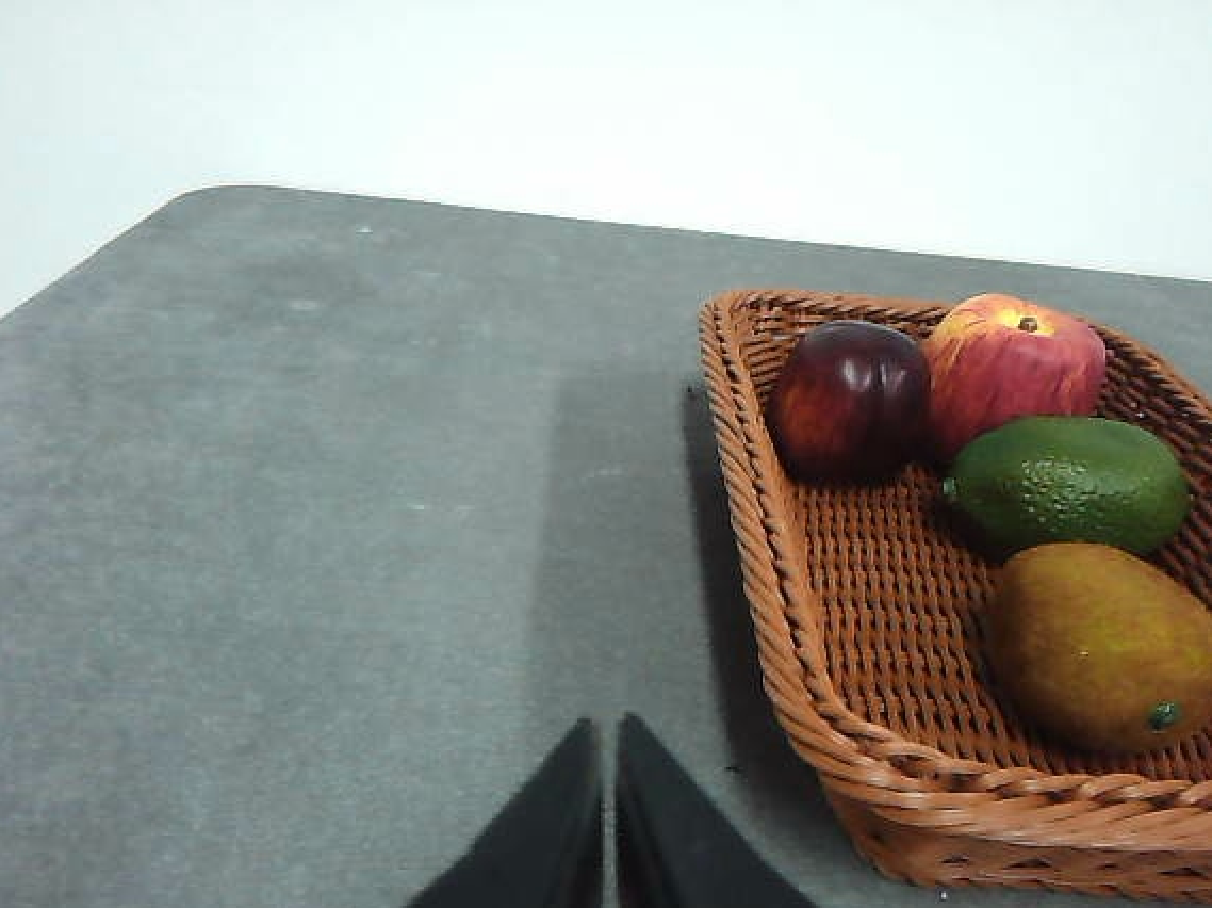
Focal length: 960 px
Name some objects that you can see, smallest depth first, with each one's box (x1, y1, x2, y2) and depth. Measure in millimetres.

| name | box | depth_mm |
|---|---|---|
| green avocado | [944, 416, 1191, 556] | 331 |
| red apple | [765, 320, 929, 484] | 366 |
| red apple | [922, 294, 1105, 460] | 369 |

